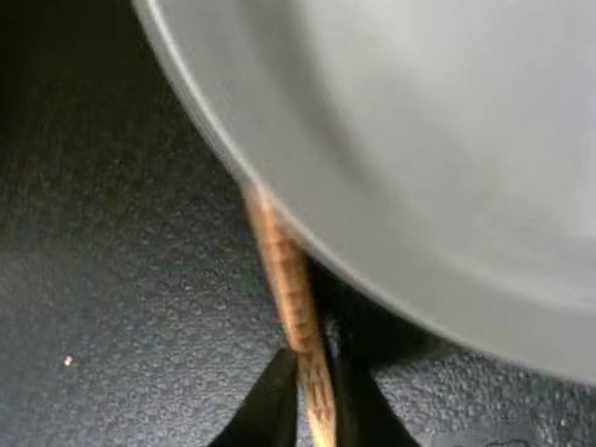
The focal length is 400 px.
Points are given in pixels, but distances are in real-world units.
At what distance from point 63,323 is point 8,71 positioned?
0.064m

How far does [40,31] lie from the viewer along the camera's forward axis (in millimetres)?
94

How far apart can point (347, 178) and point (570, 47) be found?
0.048 meters

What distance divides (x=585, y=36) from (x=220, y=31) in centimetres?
6.9

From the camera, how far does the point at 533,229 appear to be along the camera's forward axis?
0.078 metres

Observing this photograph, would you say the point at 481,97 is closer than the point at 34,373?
Yes

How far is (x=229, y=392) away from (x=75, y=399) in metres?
0.045

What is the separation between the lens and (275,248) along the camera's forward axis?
0.280 feet

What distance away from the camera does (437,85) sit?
77 mm

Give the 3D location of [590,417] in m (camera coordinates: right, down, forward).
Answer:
(0.067, 0.045, 0.090)

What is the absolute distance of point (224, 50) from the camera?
77mm

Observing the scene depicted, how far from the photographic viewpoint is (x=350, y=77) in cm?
7.9

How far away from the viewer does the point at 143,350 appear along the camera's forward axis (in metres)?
0.106

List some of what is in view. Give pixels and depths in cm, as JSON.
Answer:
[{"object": "chopstick", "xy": [283, 279], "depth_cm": 8.6}, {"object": "plate", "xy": [477, 148], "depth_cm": 7.7}]

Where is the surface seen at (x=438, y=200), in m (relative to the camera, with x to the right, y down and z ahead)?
(0.028, -0.005, 0.080)

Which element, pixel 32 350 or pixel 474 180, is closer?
pixel 474 180

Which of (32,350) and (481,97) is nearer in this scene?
(481,97)

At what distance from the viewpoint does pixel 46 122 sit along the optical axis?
98 millimetres
